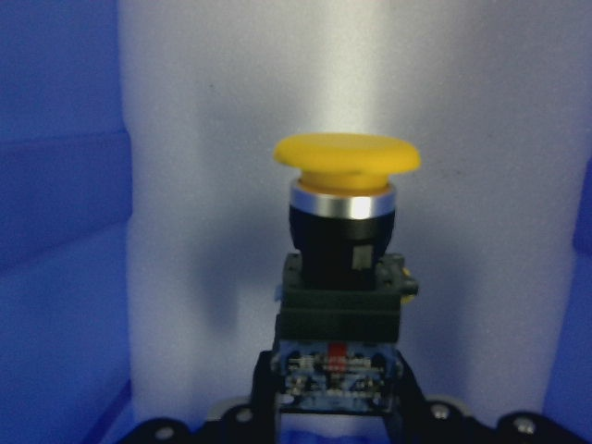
<question>please estimate depth for the point at column 433, row 177</question>
<answer>Roughly 162 millimetres from the viewpoint.</answer>
<question>Pick the nearer of the point at column 474, row 257 and the point at column 27, row 403.</question>
<answer>The point at column 27, row 403, by the look of it.</answer>
<question>Estimate depth: the point at column 109, row 143.</question>
<answer>Roughly 150 millimetres.</answer>
<question>Depth reading at the point at column 37, row 31?</question>
<answer>Somewhere near 115 millimetres.</answer>
<question>Report the depth value at the point at column 177, row 205.</question>
<answer>About 170 millimetres.</answer>
<question>If I drew a straight line from the point at column 286, row 381 to the point at column 109, row 143, how long would it be?</question>
<answer>Best guess: 100 millimetres.</answer>
<question>distance camera the point at column 286, row 381</question>
<answer>About 121 millimetres from the camera.</answer>
